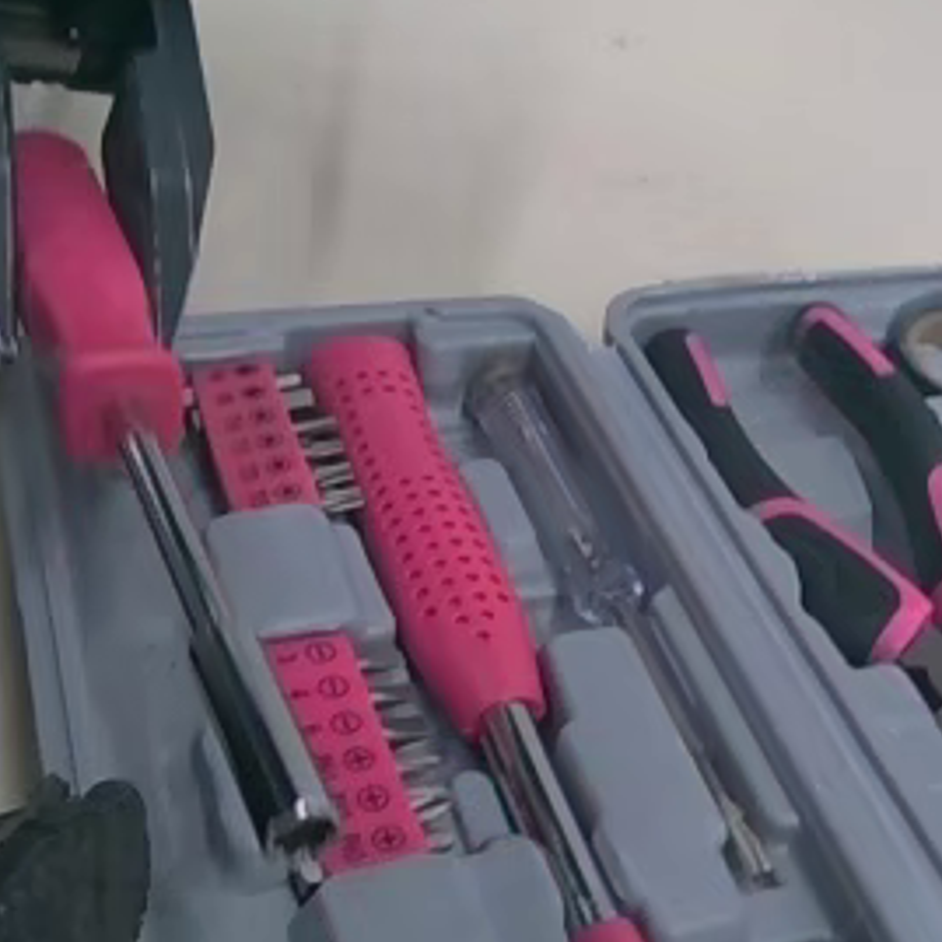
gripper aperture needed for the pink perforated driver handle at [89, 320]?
approximately 0.020 m
